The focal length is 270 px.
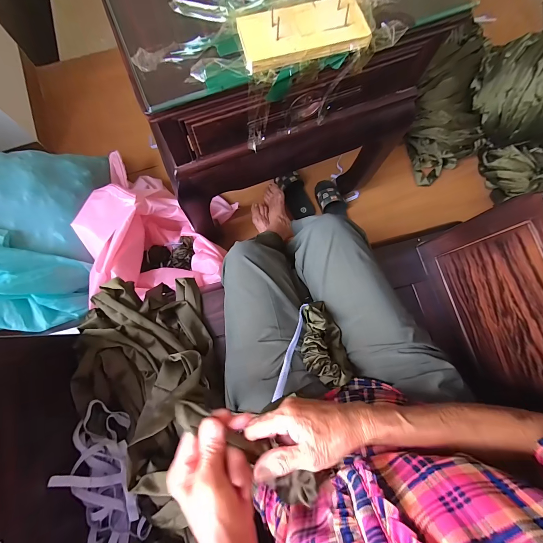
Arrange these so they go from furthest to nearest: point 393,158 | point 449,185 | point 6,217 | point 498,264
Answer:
point 393,158, point 449,185, point 6,217, point 498,264

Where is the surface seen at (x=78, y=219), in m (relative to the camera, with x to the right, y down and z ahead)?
(-0.504, -0.135, 0.699)

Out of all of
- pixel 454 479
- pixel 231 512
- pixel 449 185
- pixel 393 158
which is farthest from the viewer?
pixel 393 158

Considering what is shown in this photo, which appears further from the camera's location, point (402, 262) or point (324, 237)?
point (402, 262)

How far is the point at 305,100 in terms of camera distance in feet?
1.676

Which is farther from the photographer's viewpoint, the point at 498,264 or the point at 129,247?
the point at 129,247

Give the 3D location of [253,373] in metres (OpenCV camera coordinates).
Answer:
(-0.029, 0.155, 0.417)

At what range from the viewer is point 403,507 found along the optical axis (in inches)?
8.75

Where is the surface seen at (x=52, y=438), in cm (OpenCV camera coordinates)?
(-30.0, 22.8, 36.6)

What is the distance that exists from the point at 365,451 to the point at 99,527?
1.331ft

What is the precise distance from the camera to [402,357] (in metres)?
0.425

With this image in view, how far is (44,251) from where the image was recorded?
25.53 inches

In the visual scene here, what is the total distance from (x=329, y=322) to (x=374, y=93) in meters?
0.490

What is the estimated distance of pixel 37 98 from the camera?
108.4cm

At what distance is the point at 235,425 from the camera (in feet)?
0.946

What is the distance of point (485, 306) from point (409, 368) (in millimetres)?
164

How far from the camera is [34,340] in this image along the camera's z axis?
1.219 feet

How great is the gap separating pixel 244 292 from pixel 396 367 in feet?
0.857

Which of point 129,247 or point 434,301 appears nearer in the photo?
point 434,301

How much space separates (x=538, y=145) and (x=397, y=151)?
0.500m

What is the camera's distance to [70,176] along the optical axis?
730 millimetres

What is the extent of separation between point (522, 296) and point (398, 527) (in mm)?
342

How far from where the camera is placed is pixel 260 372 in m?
0.417
